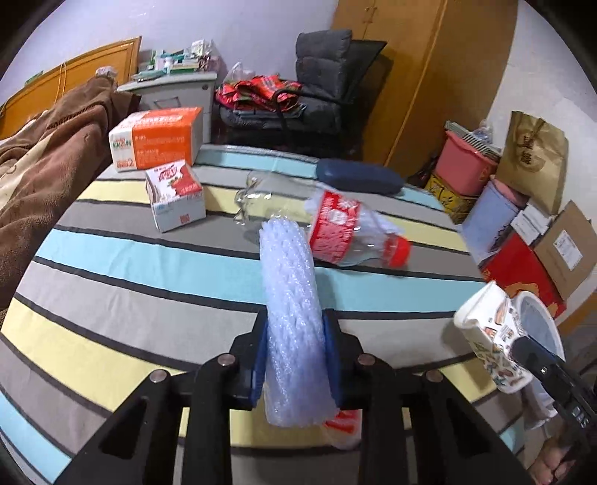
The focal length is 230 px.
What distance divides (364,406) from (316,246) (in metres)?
0.13

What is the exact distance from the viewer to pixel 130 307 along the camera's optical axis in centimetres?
13.7

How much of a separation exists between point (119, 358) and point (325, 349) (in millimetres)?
136

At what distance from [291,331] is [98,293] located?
0.16m

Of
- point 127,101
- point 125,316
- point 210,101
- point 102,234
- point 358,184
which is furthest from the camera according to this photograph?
point 210,101

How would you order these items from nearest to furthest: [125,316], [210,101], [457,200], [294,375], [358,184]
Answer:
[294,375] → [125,316] → [358,184] → [210,101] → [457,200]

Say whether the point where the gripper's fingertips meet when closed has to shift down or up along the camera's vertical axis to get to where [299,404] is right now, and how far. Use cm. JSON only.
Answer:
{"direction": "down", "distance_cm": 2.8}

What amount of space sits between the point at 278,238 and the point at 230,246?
0.09 metres

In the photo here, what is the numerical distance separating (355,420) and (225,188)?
0.26m

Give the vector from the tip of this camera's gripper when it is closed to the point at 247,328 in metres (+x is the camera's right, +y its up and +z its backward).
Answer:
(-0.032, -0.014, -0.022)

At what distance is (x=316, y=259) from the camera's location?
8.18 inches

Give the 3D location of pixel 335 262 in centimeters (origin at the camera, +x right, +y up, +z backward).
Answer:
(3.3, -0.4, -18.7)

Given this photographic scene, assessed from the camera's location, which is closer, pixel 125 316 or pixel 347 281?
pixel 125 316

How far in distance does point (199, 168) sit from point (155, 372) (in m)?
0.28

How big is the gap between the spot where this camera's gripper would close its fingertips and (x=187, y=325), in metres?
0.08

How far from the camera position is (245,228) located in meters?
0.22

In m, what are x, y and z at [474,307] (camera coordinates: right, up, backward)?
(0.138, -0.038, -0.134)

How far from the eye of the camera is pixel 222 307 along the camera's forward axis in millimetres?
158

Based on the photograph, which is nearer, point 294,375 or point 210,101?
point 294,375

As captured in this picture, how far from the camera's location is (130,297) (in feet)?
0.47

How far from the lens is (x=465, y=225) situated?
77.4 centimetres

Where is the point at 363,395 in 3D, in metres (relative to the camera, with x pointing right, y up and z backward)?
(0.023, -0.045, -0.063)

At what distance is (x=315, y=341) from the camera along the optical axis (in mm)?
96

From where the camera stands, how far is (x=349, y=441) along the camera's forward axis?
0.11 metres

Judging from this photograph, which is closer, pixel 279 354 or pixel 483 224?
pixel 279 354

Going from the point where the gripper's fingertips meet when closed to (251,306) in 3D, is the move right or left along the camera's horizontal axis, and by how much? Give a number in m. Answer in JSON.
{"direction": "left", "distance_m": 0.031}

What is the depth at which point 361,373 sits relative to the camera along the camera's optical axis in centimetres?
7.1
